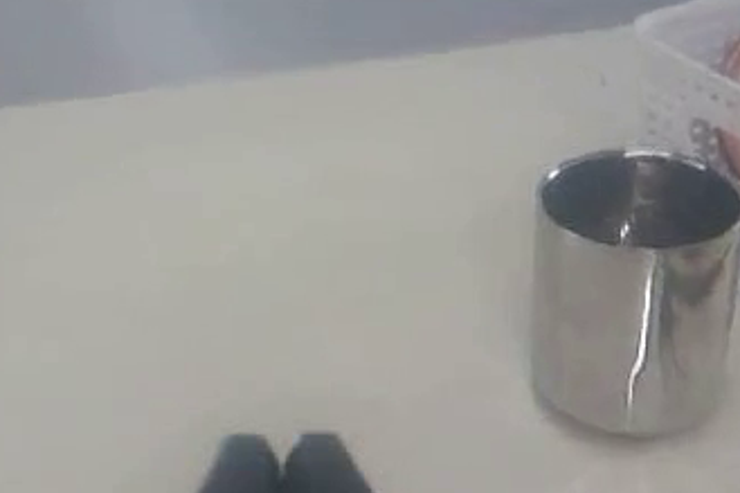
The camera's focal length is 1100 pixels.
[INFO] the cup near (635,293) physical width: 6.4cm.
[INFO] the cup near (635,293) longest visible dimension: 9.8cm.
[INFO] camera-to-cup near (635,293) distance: 34.1cm.
